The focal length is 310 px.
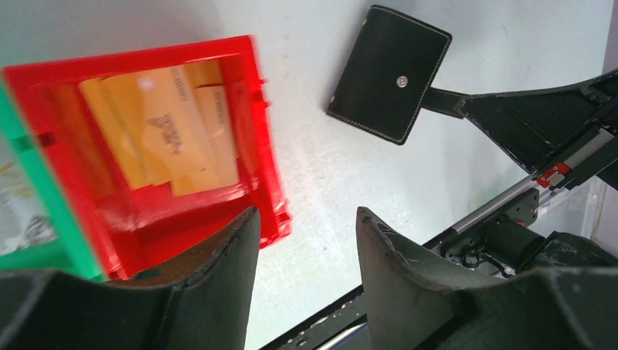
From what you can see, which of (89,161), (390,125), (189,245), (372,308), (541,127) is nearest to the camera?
(372,308)

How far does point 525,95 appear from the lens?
23.2 cm

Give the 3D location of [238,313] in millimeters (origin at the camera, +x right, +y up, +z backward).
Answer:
(-24, -45, -103)

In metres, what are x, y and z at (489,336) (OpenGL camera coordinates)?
(0.025, -0.023, -0.044)

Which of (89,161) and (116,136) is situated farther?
(116,136)

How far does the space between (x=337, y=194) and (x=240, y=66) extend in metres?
0.194

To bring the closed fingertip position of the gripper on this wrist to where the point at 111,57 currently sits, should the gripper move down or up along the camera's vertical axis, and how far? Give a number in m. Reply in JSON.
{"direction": "up", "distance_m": 0.078}

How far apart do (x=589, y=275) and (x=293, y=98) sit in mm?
269

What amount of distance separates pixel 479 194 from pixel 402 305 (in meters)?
0.443

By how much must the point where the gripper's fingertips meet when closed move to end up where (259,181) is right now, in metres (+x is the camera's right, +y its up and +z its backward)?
(-0.038, 0.014, -0.088)

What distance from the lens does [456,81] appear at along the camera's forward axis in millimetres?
360

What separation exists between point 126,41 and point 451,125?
13.57 inches

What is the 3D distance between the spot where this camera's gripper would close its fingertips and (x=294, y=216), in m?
0.185

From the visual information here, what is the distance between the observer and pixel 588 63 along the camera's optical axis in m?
0.455

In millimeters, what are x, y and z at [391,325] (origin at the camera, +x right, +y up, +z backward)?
(22, -40, -83)

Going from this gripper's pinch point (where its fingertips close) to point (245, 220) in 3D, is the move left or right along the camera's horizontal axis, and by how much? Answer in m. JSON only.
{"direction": "left", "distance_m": 0.024}

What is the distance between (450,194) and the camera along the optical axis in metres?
0.427

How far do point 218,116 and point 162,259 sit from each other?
0.126 m

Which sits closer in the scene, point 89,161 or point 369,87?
point 89,161

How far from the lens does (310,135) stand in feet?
1.004

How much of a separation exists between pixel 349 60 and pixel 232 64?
0.398ft

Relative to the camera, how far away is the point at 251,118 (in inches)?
7.99

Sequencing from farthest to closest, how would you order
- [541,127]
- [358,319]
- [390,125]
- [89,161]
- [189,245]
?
[358,319] → [390,125] → [189,245] → [541,127] → [89,161]

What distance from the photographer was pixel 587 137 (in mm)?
200

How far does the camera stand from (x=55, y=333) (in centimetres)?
3.5

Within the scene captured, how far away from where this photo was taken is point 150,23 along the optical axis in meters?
0.221

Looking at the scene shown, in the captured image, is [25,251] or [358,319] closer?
[25,251]
